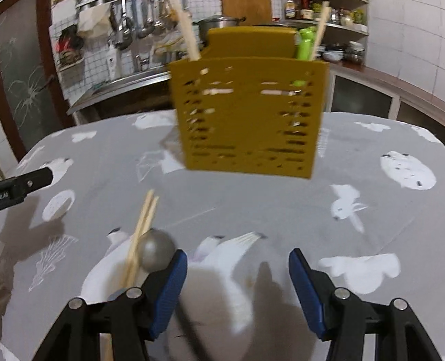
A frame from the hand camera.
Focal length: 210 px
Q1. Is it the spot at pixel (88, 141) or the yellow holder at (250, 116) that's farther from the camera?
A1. spot at pixel (88, 141)

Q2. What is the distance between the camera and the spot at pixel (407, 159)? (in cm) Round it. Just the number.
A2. 24

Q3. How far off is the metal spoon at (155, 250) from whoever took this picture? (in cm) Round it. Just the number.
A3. 16

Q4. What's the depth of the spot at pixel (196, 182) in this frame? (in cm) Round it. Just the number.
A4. 24

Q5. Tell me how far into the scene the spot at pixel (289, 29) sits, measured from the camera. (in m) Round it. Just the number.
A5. 0.20

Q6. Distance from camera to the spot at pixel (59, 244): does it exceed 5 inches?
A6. Yes.

